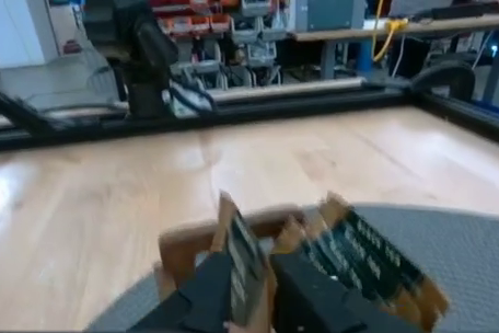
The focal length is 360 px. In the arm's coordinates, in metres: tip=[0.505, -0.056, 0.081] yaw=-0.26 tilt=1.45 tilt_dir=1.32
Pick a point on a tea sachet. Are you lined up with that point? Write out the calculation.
Tea sachet: at (244, 247)
Going straight down, the gripper lands at: (251, 298)
Gap right in the image ≈ -0.001 m
Gap up in the image ≈ 0.017 m
Image right, in the arm's axes = (cos(yaw), sin(yaw)) = (cos(-0.26), sin(-0.26)) = (0.966, -0.257)
Image up, in the arm's axes = (-sin(yaw), cos(yaw)) = (0.257, 0.966)
Move = gap right × image right + gap up × image up = -0.001 × (0.966, -0.257) + 0.017 × (0.257, 0.966) = (0.003, 0.017) m
Target = tip + move = (0.505, -0.056) + (0.003, 0.017) = (0.508, -0.039) m
Distance to move = √(0.003² + 0.017²) = 0.017 m
Lined up (within 0.02 m)? 0.017 < 0.02, so yes
